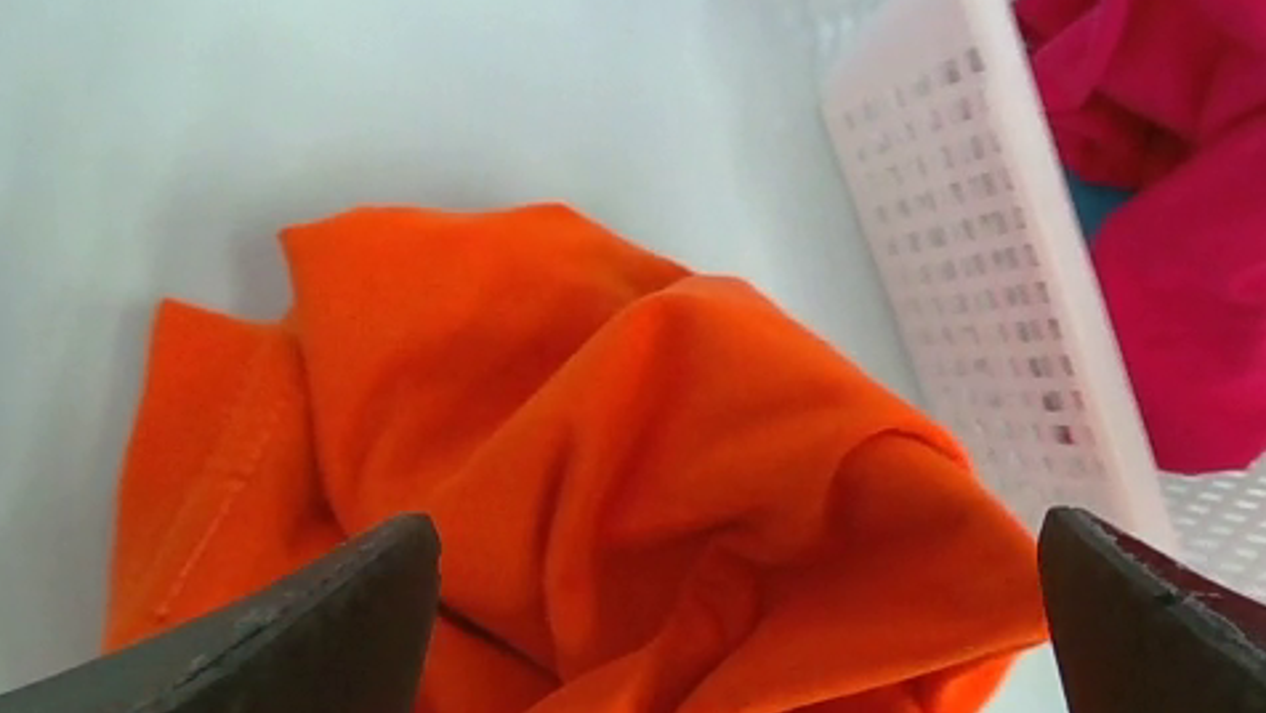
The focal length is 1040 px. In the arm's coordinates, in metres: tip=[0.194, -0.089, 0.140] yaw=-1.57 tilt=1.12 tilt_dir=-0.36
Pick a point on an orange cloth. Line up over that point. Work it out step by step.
Orange cloth: pixel (743, 597)
Going straight down, the gripper lands at: (595, 537)
Offset right in the image ≈ 0.024 m
Offset up in the image ≈ -0.011 m
Image right, in the arm's axes = (cos(yaw), sin(yaw)) = (cos(-1.57), sin(-1.57)) = (0.001, -1.000)
Image up, in the arm's axes = (-sin(yaw), cos(yaw)) = (1.000, 0.001)
Move = offset right × image right + offset up × image up = 0.024 × (0.001, -1.000) + (-0.011) × (1.000, 0.001) = (-0.011, -0.024) m
Target = tip + move = (0.194, -0.089) + (-0.011, -0.024) = (0.183, -0.113) m
Distance to move = √((-0.011)² + (-0.024)²) = 0.026 m
Lined up to begin with (within 0.02 m)? 0.026 ≥ 0.02, so no
